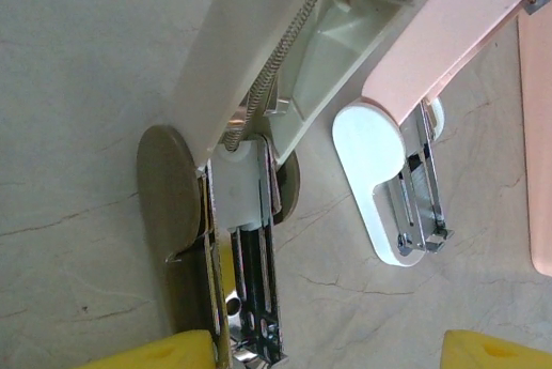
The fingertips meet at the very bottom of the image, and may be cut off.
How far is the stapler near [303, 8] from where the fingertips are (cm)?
7.1 centimetres.
